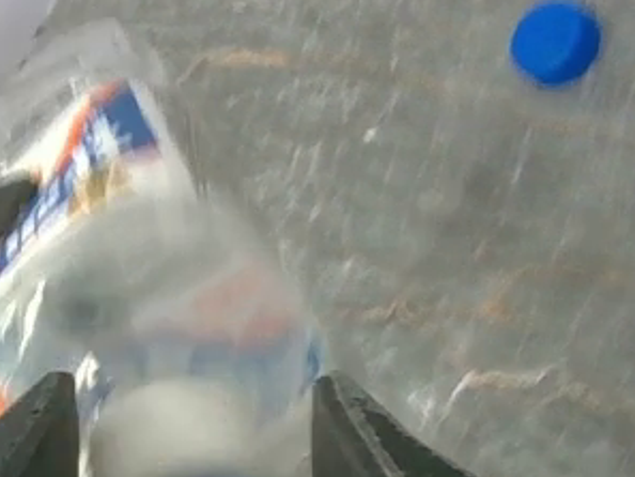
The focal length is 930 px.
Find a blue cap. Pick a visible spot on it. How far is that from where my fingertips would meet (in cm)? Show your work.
Where the fingertips would meet: pixel (195, 389), depth ≈ 15.0 cm
Blue cap: pixel (559, 31), depth ≈ 32.6 cm
Ahead = object depth − fingertip depth = 32.6 − 15.0 = 17.6 cm
Right of the fingertips ≈ 12.7 cm
Down from the fingertips ≈ -10.7 cm
Total distance = √(ahead² + right² + down²) = √(17.6² + 12.7² + (-10.7)²) = 24.2 cm
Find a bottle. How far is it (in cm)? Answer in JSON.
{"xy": [131, 291], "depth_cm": 16.0}
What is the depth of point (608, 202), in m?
0.311
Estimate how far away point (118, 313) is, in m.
0.158
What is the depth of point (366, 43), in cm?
41.8
